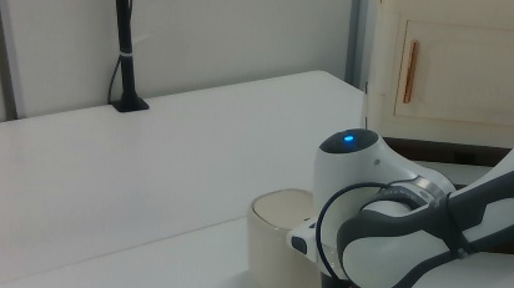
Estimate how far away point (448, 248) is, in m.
0.757
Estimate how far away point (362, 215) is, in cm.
81.1
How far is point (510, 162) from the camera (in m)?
0.716
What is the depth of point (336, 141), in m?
0.874
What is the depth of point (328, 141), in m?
0.880
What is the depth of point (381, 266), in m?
0.788
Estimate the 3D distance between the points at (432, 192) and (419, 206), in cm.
3.3
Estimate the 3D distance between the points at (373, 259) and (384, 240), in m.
0.025
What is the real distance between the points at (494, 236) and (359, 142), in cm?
21.0
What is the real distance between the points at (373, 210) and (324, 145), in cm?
11.4
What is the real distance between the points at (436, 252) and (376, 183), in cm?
14.6
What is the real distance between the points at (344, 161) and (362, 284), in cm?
14.5
